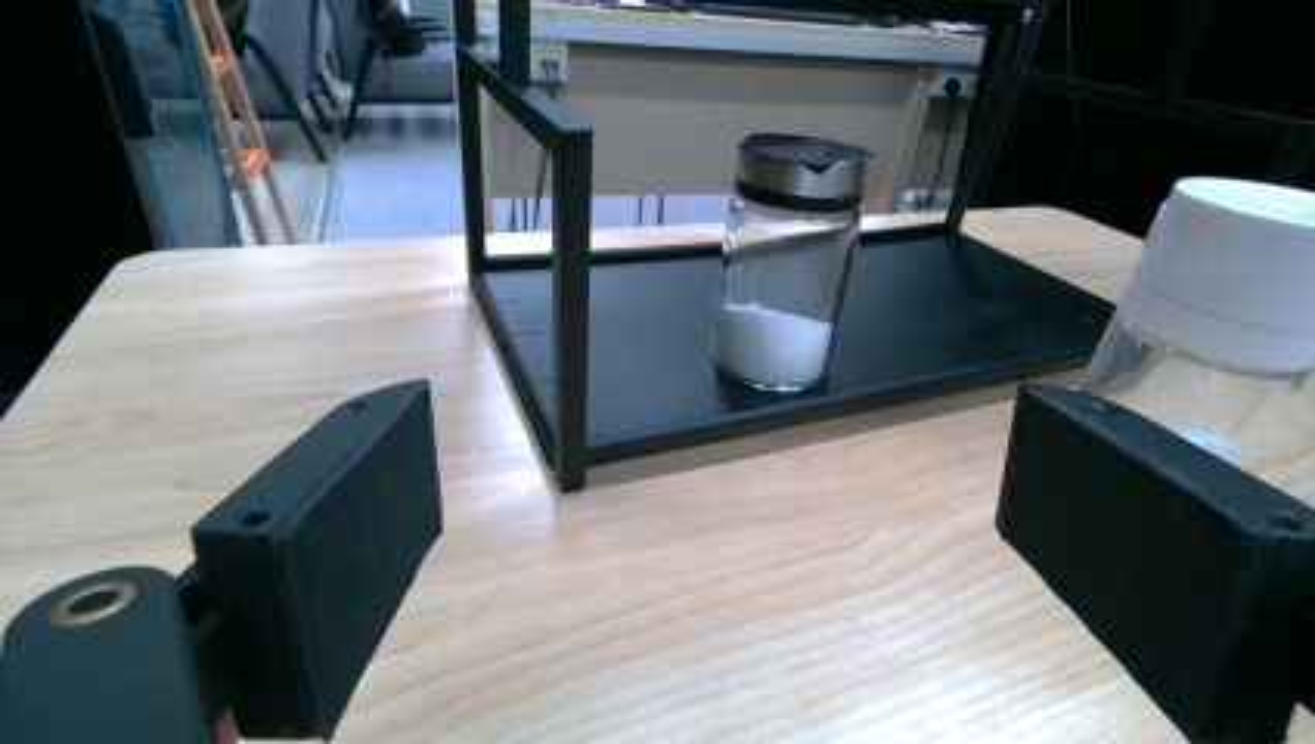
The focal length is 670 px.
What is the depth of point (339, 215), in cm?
228.9
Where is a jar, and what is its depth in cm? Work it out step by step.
Location: (801, 175)
Opposite edges: (724, 253), (844, 272)
Apparent size = √((844 − 724)² + (272 − 253)²) = 121 px
True size ≈ 5.2 cm
Depth = focal length × true size / apparent size = 670 × 5.2 / 121 = 28.8 cm
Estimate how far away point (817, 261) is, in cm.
28.4
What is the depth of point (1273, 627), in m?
0.06
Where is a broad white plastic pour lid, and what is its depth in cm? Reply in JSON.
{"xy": [1220, 286], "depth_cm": 21.3}
